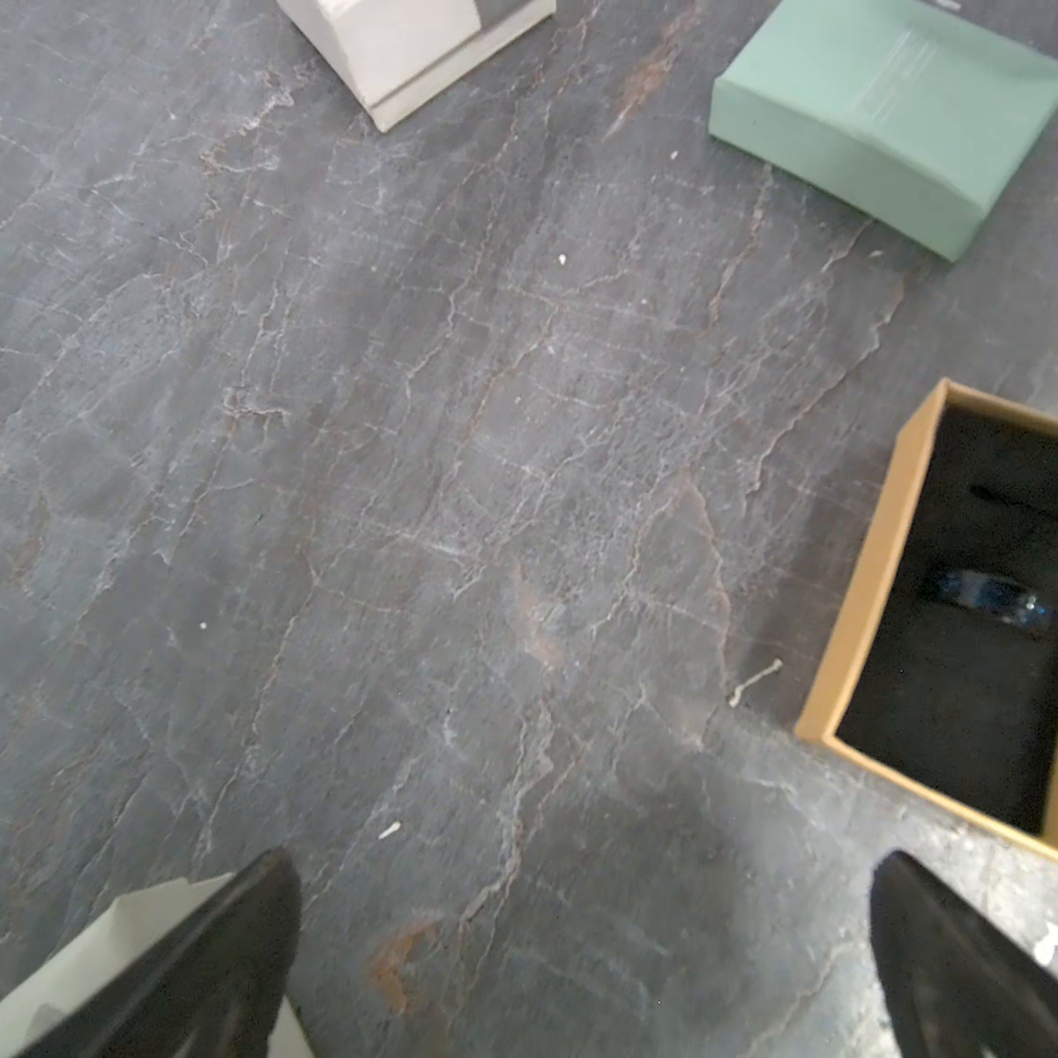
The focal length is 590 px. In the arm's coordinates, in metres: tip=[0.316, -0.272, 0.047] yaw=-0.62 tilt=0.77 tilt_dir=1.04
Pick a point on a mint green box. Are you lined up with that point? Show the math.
Mint green box: pixel (878, 97)
Going straight down, the gripper lands at: (605, 826)
Offset right in the picture ~ 0.077 m
Offset up in the picture ~ 0.171 m
Picture right, in the arm's axes = (cos(yaw), sin(yaw)) = (cos(-0.62), sin(-0.62)) = (0.814, -0.581)
Picture up, in the arm's axes = (-sin(yaw), cos(yaw)) = (0.581, 0.814)
Move = offset right * picture right + offset up * picture up = 0.077 * (0.814, -0.581) + 0.171 * (0.581, 0.814) = (0.162, 0.094) m
Target = tip + move = (0.316, -0.272) + (0.162, 0.094) = (0.478, -0.178) m
Length of the move = sqrt(0.162**2 + 0.094**2) = 0.187 m
Lined up (within 0.02 m)? 0.187 >= 0.02, so no
